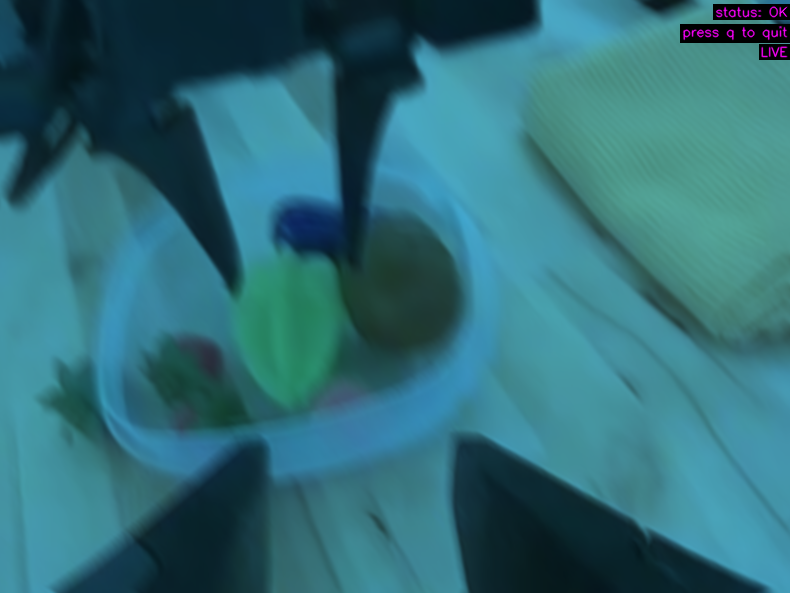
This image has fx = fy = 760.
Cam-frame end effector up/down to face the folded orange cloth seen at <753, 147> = up
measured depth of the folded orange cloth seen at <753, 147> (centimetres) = 34.2
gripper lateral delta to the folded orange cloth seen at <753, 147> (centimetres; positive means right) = 19.9
